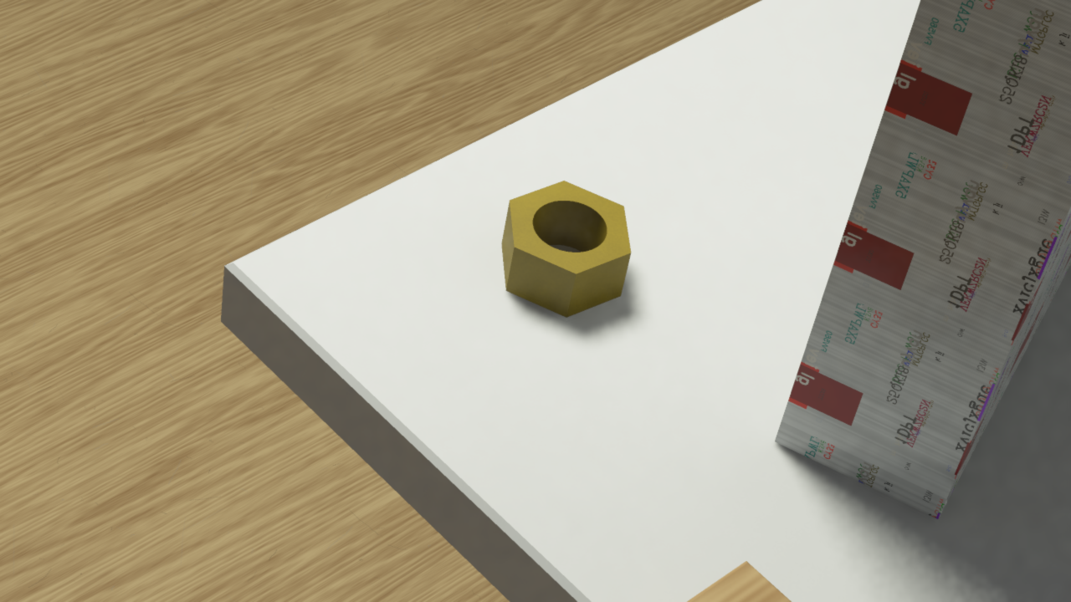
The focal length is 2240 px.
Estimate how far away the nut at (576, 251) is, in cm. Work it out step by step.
Actual size ≈ 4.2 cm
Edge pixels: (503, 234), (627, 264)
Size in the image = √((627 − 503)² + (264 − 234)²) = 128 px
Distance from the camera = focal length × actual size ÷ size in the image = 2240 × 4.2 ÷ 128 = 73.5 cm
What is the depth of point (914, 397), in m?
0.666
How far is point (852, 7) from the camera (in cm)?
87.5
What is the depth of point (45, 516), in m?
1.490
